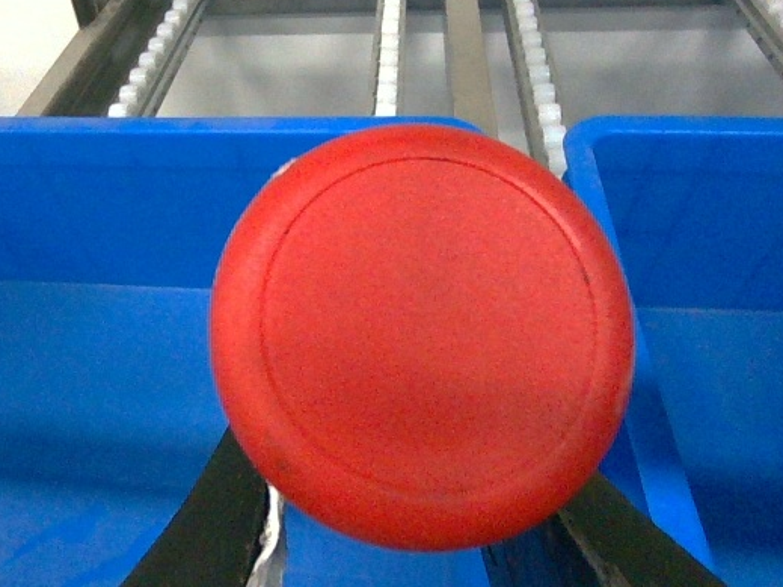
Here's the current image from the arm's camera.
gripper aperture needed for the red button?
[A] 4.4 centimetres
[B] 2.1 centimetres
[A]
